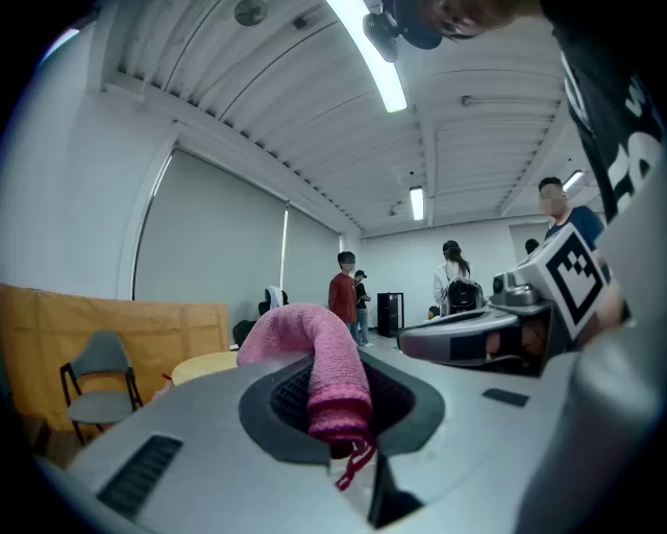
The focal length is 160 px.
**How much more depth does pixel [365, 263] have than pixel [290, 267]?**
1.91 m

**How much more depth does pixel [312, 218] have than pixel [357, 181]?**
0.55 m

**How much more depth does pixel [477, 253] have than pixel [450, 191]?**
0.51 m

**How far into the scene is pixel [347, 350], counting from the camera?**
0.08 m

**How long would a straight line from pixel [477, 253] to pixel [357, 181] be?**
3.18 m

